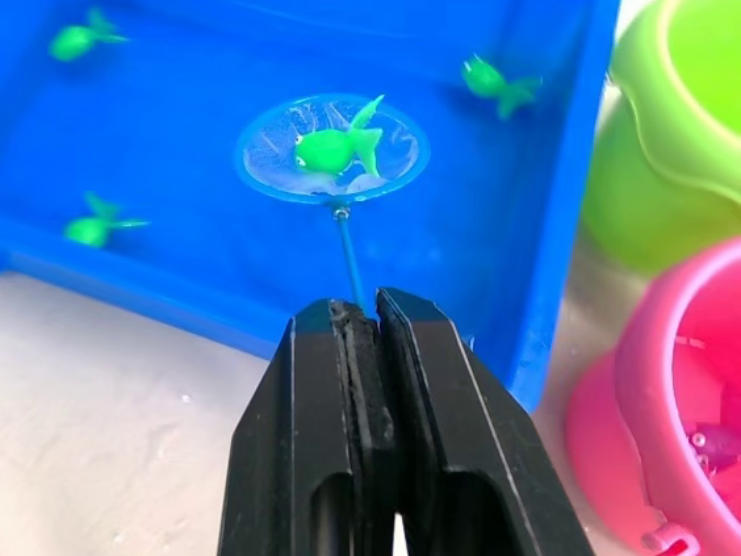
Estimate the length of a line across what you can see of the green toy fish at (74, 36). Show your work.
Physical size ≈ 3.6 cm
Endpoints: (50, 46), (111, 23)
Apparent size = √((111 − 50)² + (46 − 23)²) = 65 px
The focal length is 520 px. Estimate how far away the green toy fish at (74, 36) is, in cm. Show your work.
Distance = focal length × physical size ÷ apparent size = 520 × 3.6 ÷ 65 = 28.8 cm
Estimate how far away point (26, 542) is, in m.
0.201
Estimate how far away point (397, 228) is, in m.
0.241
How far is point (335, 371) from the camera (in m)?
0.066
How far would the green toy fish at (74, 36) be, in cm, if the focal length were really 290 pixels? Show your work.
Distance = focal length × physical size ÷ apparent size = 290 × 3.6 ÷ 65 = 16.1 cm
